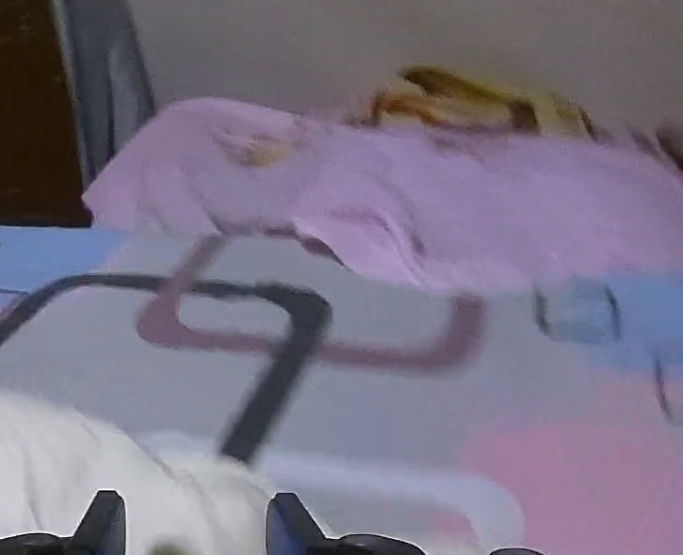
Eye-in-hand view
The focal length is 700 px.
How far apart are the spot at pixel <545, 20> and the spot at pixel <481, 115> in real space, point to point? Round it.
Answer: The Euclidean distance from the spot at pixel <545, 20> to the spot at pixel <481, 115> measures 20 inches.
Roughly how much farther back than the spot at pixel <163, 391> is the spot at pixel <481, 115>? Round it.
Answer: The extra depth of the spot at pixel <481, 115> over the spot at pixel <163, 391> is 39 inches.
What's farther from the viewpoint: the spot at pixel <545, 20> or the spot at pixel <492, 416>?
Answer: Between the spot at pixel <545, 20> and the spot at pixel <492, 416>, the object deeper in the scene is the spot at pixel <545, 20>.
How far does the camera sit from the spot at pixel <654, 412>? Round it.
Answer: Relative to the camera, the spot at pixel <654, 412> sits at a depth of 15 inches.
Which is closer to the camera if you compare the spot at pixel <266, 136> and the spot at pixel <337, 442>?
Answer: Between the spot at pixel <266, 136> and the spot at pixel <337, 442>, the one more in the foreground is the spot at pixel <337, 442>.
